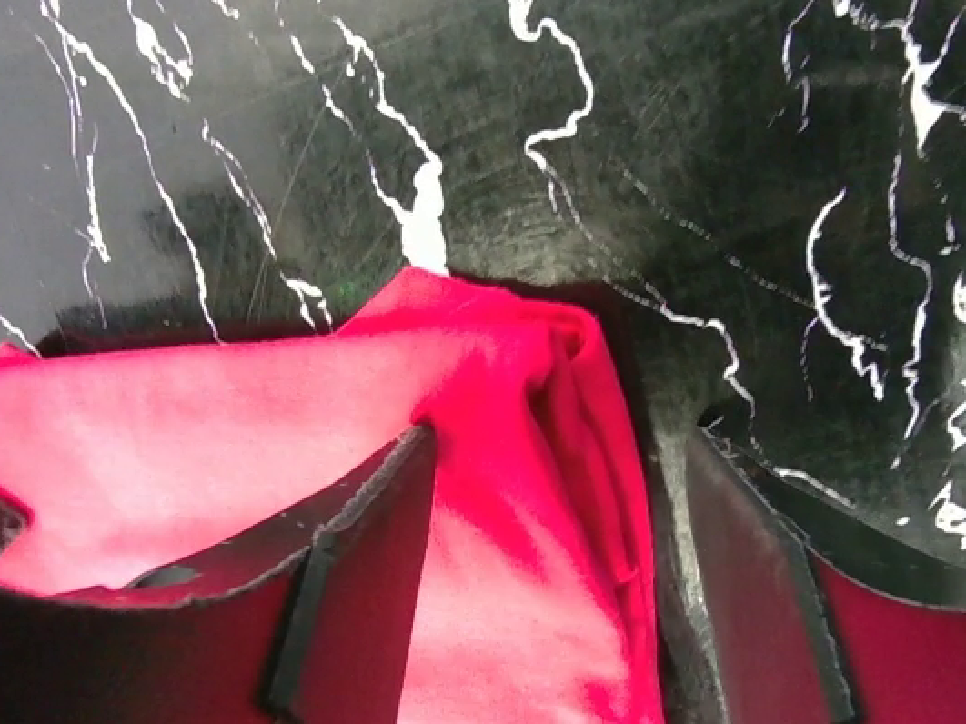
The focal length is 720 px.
How far forward, along the gripper's axis, is the crimson cloth @ [135, 455] from the tips of the jaws?
=> around 0.015 m
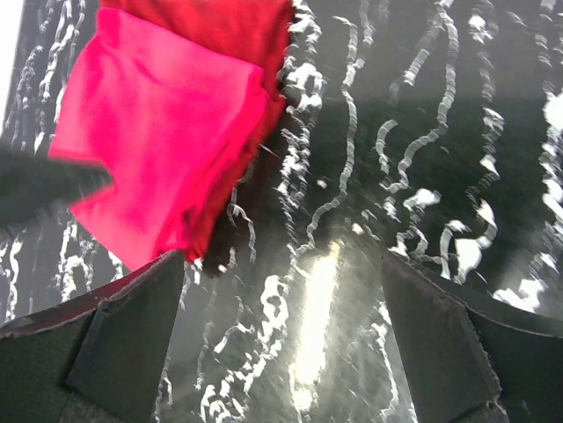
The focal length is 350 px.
How far forward, along the gripper's axis, is the crimson cloth @ [161, 109] from the tips of the jaws?
=> around 0.203 m
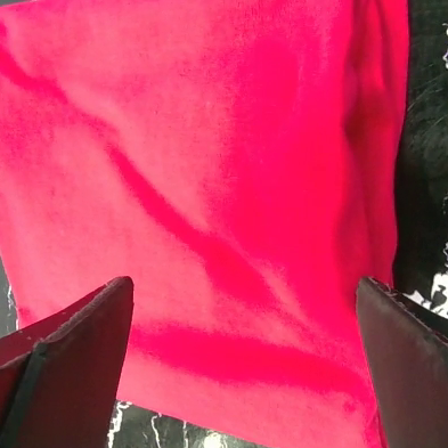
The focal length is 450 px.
How far forward, along the gripper's axis, is the crimson cloth @ [187, 128] from the tips of the jaws?
=> around 0.071 m
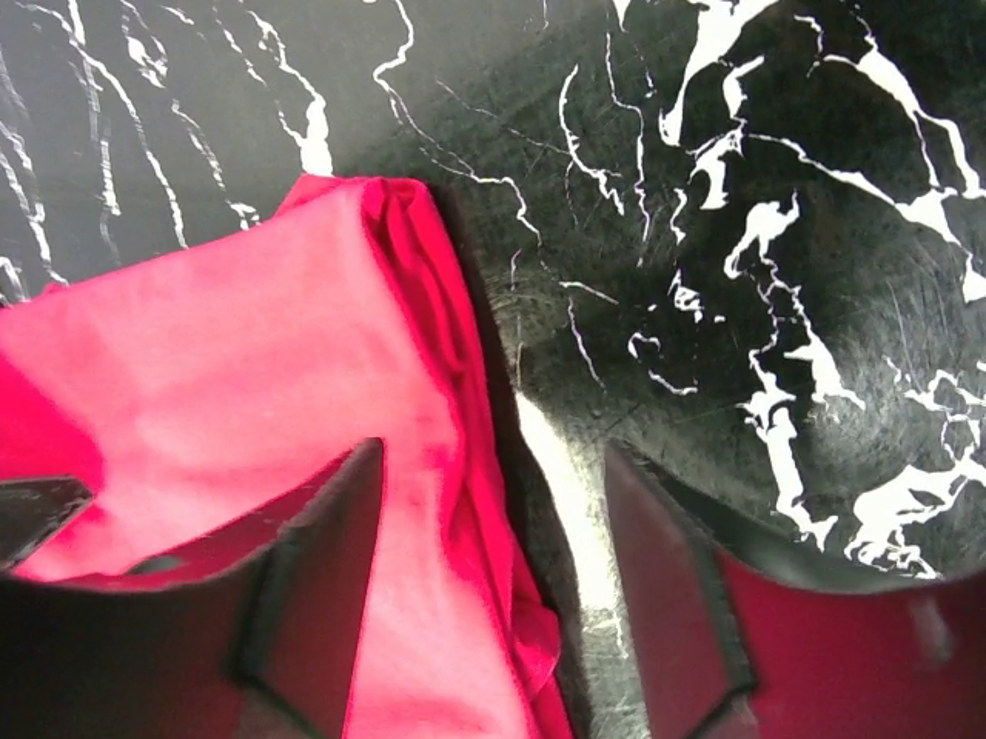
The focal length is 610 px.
How far forward, along the gripper's axis, is the crimson cloth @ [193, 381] from the tips of the jaws?
=> around 0.049 m
